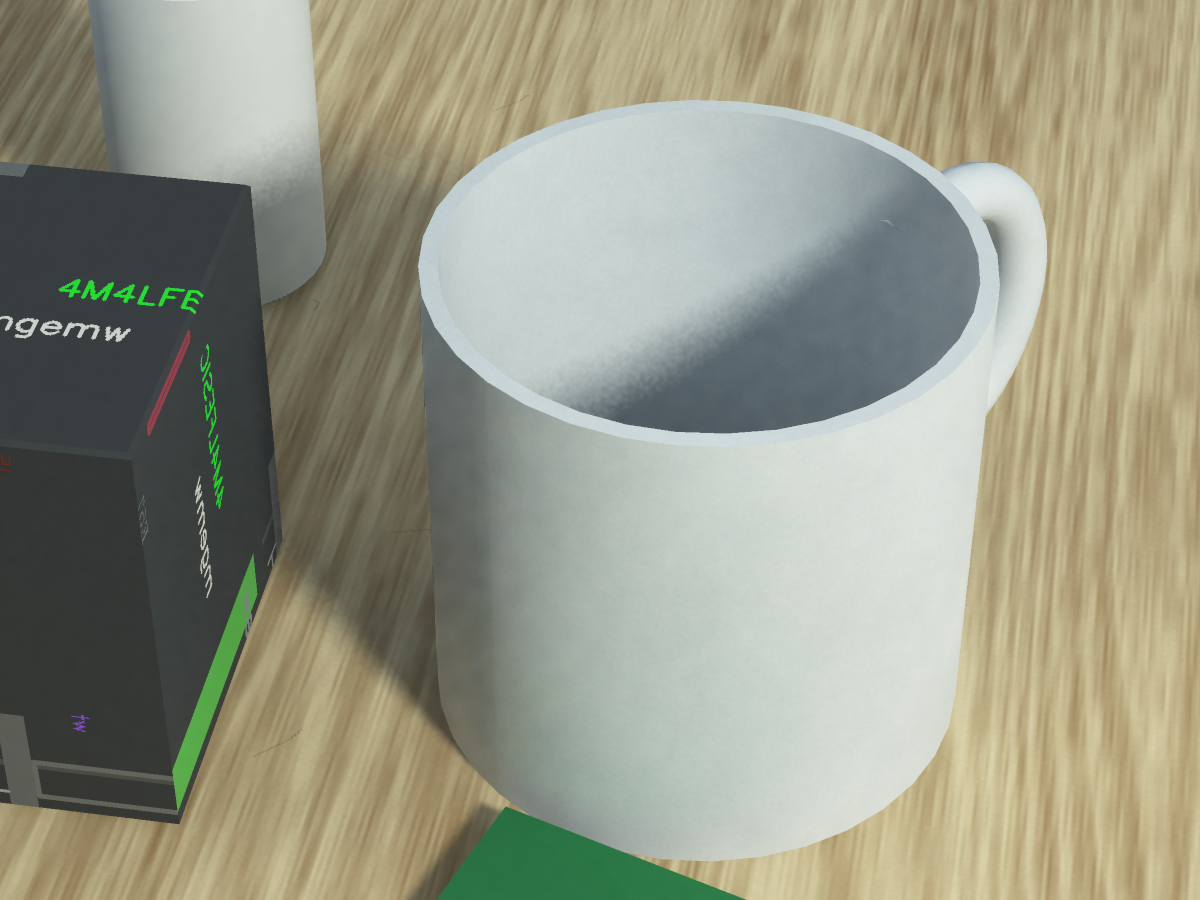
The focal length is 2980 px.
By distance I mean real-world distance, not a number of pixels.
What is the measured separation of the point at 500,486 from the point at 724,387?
0.091 meters

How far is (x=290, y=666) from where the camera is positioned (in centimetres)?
52.1

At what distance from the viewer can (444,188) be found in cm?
63.2

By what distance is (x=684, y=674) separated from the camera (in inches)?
18.08

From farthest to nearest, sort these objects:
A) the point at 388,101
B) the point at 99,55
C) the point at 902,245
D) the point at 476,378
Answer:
the point at 388,101, the point at 99,55, the point at 902,245, the point at 476,378

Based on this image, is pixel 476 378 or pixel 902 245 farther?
pixel 902 245

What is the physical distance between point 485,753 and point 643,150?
10.4 cm

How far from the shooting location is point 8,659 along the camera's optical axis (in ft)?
1.550

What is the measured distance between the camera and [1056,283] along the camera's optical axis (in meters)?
0.606

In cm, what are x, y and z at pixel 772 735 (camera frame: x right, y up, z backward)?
(2.7, -4.5, -46.9)

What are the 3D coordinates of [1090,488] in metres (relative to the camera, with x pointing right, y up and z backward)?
(0.092, -0.007, -0.557)

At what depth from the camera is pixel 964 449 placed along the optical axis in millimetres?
460

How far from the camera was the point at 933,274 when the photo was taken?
1.602 ft

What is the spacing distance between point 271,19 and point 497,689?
15.0cm

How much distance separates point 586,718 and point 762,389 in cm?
8.7

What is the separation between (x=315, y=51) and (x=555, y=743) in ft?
0.801

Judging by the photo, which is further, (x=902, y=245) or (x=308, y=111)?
(x=308, y=111)

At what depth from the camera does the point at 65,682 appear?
0.474 m

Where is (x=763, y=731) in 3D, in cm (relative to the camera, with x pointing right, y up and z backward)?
(2.6, -4.4, -46.8)

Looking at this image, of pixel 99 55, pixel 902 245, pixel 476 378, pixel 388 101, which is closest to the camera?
pixel 476 378

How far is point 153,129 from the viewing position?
0.570 metres
